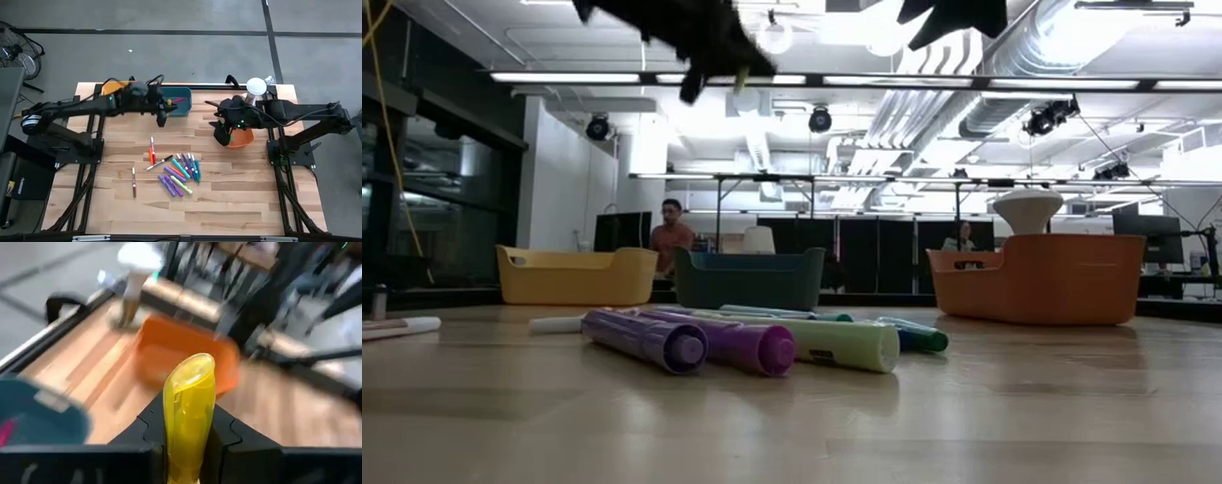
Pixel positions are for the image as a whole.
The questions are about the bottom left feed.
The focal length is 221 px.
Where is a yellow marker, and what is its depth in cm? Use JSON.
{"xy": [189, 408], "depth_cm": 6.5}
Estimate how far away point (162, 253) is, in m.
1.786
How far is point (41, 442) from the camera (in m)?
0.316
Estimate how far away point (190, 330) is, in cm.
48.3
